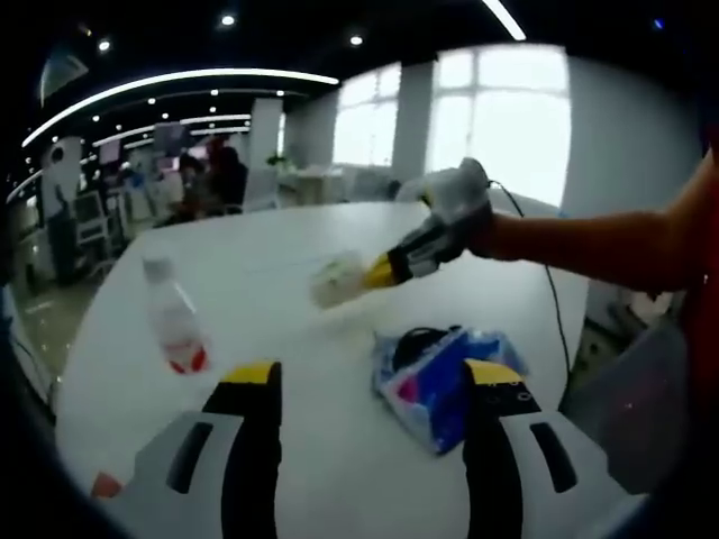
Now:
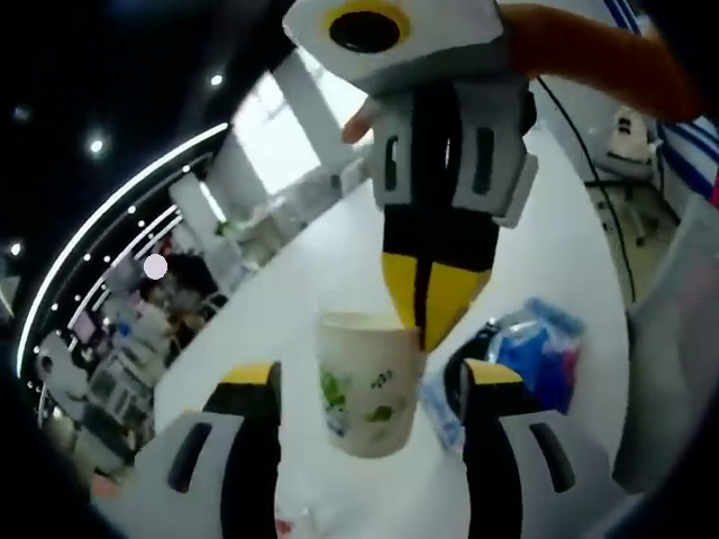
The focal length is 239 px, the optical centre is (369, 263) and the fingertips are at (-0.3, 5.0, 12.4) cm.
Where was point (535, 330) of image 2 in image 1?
[489, 341]
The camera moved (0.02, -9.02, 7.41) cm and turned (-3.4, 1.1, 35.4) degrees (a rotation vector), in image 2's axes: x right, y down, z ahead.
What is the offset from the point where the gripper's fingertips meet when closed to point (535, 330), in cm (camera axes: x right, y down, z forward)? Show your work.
Match in image 1: (489, 341)
Lens distortion: too large to triangulate
Depth by eye ≈ 19.4 cm
Right of the camera ≈ 17.0 cm
Down from the camera ≈ 6.9 cm
From the fingertips = (right, down, depth) - fingertips = (17.0, 6.9, 19.4) - (-0.3, 5.0, 12.4) = (17.3, 1.9, 7.0) cm
Between the fingers? no
